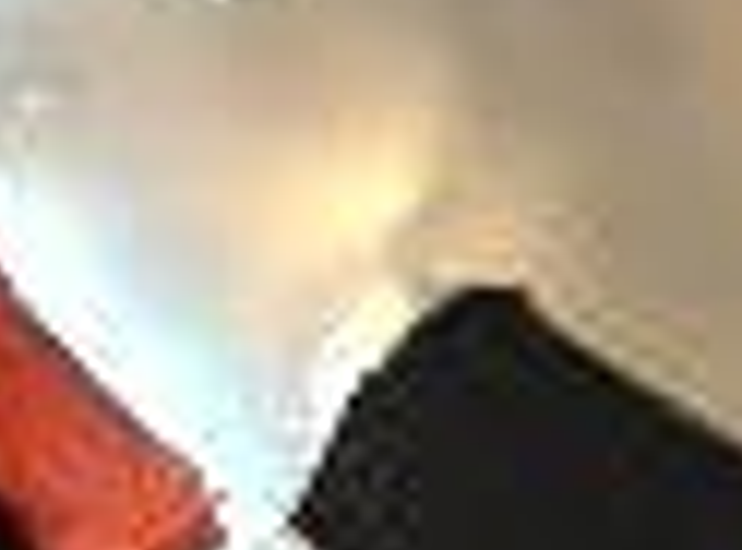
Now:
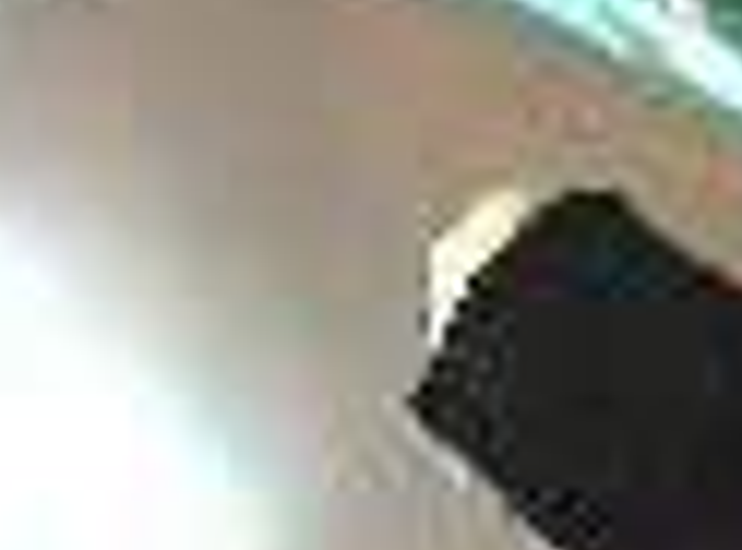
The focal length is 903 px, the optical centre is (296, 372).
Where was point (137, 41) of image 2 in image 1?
out of view
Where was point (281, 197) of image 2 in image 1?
out of view
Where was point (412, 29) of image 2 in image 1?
out of view
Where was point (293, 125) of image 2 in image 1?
out of view
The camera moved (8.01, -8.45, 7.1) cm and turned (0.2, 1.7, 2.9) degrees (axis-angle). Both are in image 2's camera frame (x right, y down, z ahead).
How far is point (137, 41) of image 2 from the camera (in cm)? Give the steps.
Same point in image 1: out of view, so can't triangulate
Depth ≈ 17.1 cm
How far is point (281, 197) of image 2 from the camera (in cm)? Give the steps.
Same point in image 1: out of view, so can't triangulate
Depth ≈ 16.4 cm
